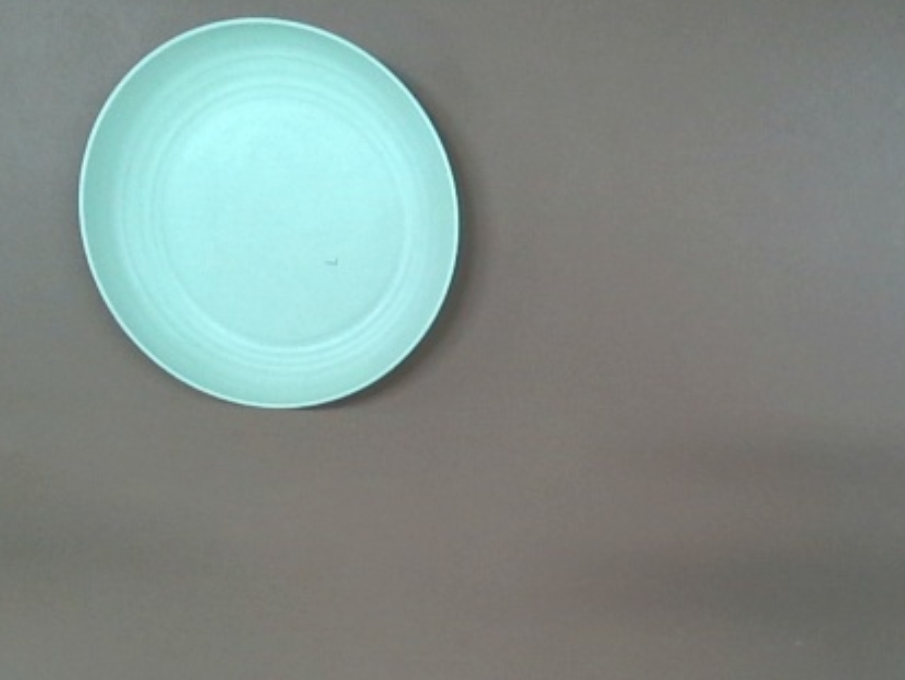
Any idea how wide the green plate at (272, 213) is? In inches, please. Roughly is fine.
9 inches
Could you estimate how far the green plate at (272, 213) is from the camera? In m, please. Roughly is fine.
0.53 meters
